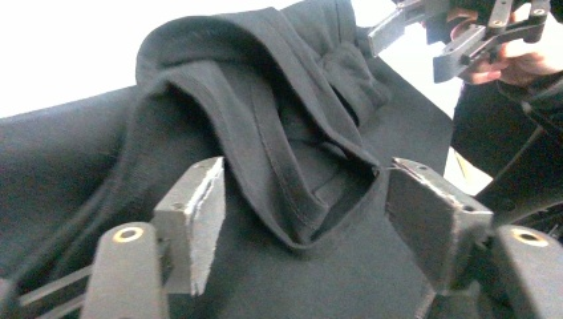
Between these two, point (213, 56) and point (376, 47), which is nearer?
point (213, 56)

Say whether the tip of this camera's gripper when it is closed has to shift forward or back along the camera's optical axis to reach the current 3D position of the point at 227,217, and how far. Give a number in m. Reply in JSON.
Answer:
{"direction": "forward", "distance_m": 0.038}

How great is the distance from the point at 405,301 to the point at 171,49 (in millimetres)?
201

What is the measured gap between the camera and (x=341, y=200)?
19.5 centimetres

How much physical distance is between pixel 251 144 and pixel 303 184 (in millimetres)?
38

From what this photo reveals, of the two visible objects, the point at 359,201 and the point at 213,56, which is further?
the point at 359,201

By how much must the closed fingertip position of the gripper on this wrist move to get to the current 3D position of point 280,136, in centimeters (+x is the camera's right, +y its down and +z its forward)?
(-1.0, -2.1, 5.8)

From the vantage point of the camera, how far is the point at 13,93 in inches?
5.57

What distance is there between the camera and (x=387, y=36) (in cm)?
25.1

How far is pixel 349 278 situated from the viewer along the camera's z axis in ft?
0.548

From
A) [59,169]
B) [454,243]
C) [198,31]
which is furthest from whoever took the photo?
[198,31]

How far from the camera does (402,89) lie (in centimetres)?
33.1

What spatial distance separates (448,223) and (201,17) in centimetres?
14.4

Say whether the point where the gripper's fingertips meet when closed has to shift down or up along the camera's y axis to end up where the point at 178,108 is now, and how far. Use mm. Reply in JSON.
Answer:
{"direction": "up", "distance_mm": 32}

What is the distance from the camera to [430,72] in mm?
404

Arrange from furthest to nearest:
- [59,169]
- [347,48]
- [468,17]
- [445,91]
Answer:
[445,91]
[468,17]
[347,48]
[59,169]

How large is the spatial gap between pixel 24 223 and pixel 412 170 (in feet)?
0.487

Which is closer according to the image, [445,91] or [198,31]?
[198,31]

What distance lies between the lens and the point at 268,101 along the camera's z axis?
0.177 metres

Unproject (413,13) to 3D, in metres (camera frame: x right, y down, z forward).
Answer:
(0.116, -0.129, 0.253)

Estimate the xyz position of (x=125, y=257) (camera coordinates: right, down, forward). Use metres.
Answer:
(-0.030, 0.019, 0.056)

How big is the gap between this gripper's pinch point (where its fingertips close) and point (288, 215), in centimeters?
5.7

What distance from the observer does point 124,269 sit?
0.053 metres

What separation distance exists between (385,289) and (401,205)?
10.3 centimetres

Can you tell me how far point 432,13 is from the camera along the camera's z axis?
0.825 feet

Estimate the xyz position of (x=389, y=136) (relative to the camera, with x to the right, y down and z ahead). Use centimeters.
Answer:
(10.1, -2.2, 27.0)
